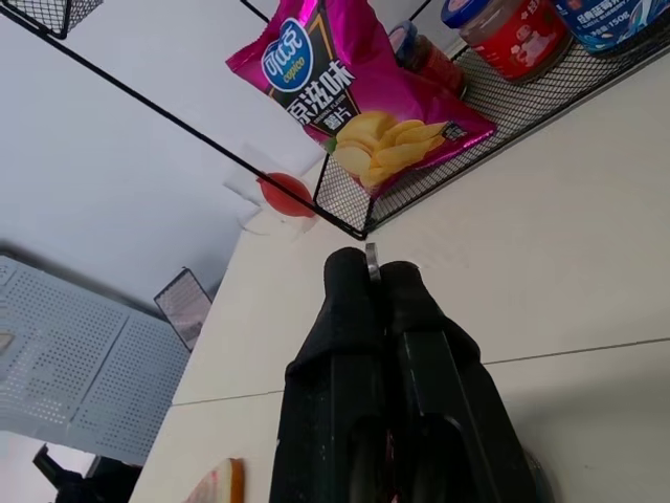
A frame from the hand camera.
> Find the distance between pixel (x=560, y=485) and the camera.
16.7 cm
> camera to pixel (x=268, y=249) distance pls
66.9 cm
> Pixel (x=315, y=22) and pixel (x=558, y=219): which is further from the camera?
pixel (x=315, y=22)
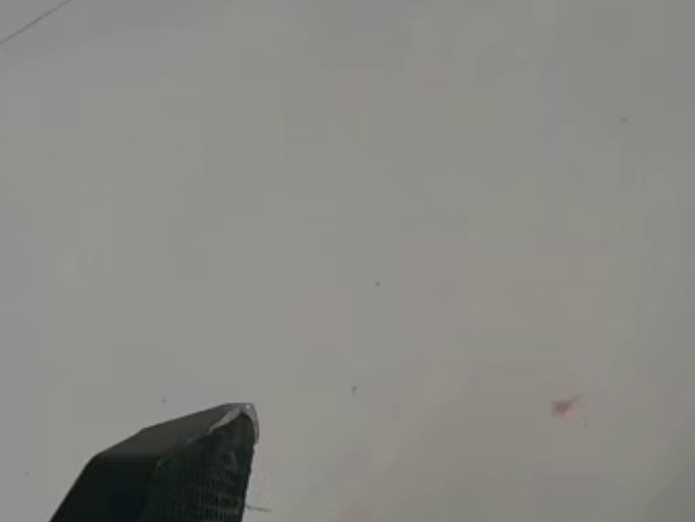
> Find the distance between pixel (x=486, y=97) and the camera.
22.8 cm
> camera to pixel (x=188, y=428) distance pls
8.9 cm
> Pixel (x=249, y=321) and pixel (x=101, y=11): which is further from the camera?
pixel (x=101, y=11)
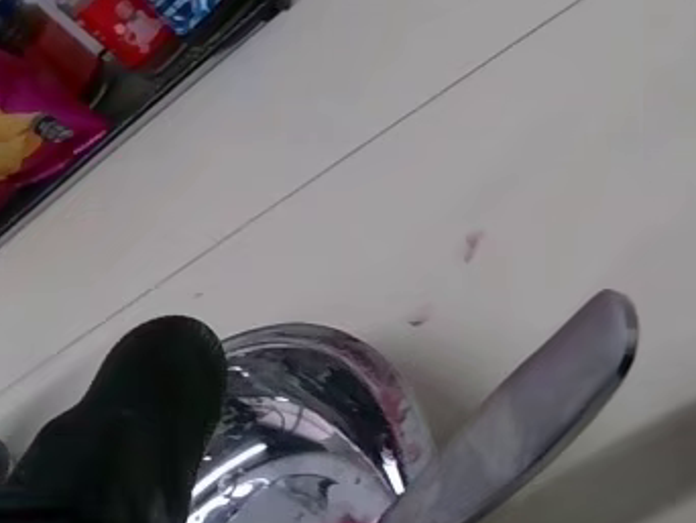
> Find the distance between pixel (x=587, y=29) and the camera.
21.8 cm
> camera to pixel (x=202, y=123) distance pls
38.9 cm
> Pixel (x=640, y=13) and pixel (x=257, y=84): which is further from the camera?
pixel (x=257, y=84)
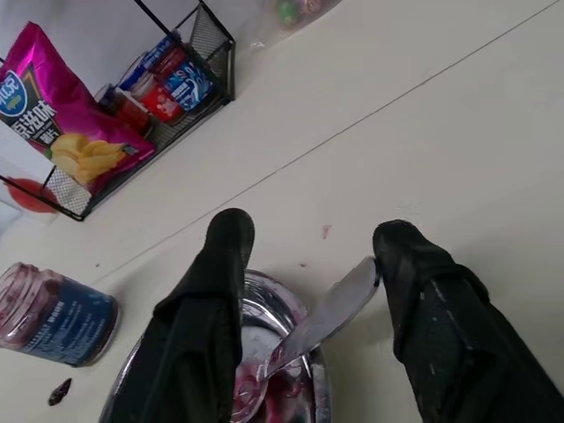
> Find the distance between pixel (x=378, y=78) and the camera.
24.5 cm
> camera to pixel (x=60, y=226) distance pls
56.6 cm
> Pixel (x=122, y=138) and pixel (x=476, y=176): which is further from the camera?
pixel (x=122, y=138)
